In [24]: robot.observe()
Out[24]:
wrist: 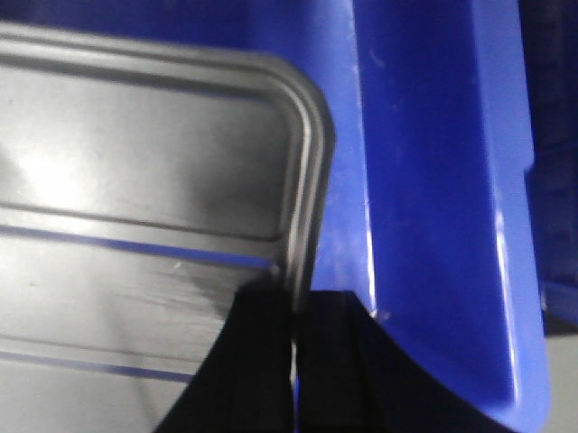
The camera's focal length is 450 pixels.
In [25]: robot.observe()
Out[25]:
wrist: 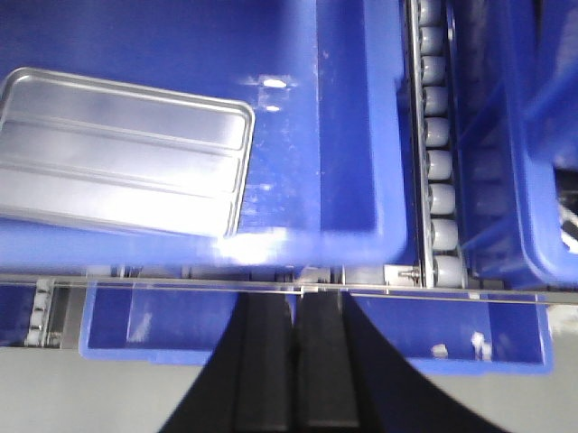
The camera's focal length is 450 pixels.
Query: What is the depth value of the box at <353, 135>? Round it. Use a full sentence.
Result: The distance from the camera to the box at <353, 135> is 30 centimetres.
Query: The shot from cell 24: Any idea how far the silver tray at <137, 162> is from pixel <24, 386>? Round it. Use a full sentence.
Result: Taking depth into account, the silver tray at <137, 162> and pixel <24, 386> are 7 centimetres apart.
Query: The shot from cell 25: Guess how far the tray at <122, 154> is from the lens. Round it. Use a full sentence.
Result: From where the picture was taken, the tray at <122, 154> is about 39 centimetres away.
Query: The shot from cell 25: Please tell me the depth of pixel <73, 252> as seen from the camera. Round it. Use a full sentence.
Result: Looking through the camera, pixel <73, 252> is about 23 centimetres away.
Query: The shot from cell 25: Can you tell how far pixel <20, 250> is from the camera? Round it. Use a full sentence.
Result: Along the camera's viewing axis, pixel <20, 250> is 23 centimetres out.
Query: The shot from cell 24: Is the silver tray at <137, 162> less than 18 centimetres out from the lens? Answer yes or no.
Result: Yes.
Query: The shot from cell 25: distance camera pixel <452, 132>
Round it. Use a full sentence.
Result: Pixel <452, 132> is at a depth of 44 centimetres.
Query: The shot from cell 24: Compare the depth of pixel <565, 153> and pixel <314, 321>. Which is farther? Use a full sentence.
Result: Between pixel <565, 153> and pixel <314, 321>, the greater distance from the camera belongs to pixel <565, 153>.
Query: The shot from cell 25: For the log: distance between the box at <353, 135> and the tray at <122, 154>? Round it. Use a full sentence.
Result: A straight line from the box at <353, 135> to the tray at <122, 154> would be 20 centimetres long.
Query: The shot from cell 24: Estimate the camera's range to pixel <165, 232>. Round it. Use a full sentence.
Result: The distance from the camera to pixel <165, 232> comes out to 11 centimetres.
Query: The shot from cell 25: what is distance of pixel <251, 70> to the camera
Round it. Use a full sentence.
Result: Pixel <251, 70> appears at a camera distance of 45 centimetres.
